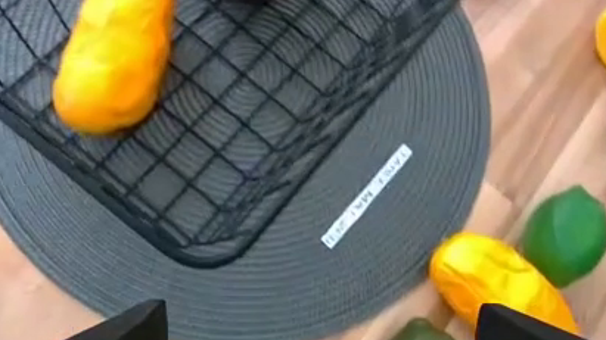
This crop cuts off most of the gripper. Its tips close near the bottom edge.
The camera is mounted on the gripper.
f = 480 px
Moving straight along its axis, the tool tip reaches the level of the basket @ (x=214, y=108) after 243 millimeters.
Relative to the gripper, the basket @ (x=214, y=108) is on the left.
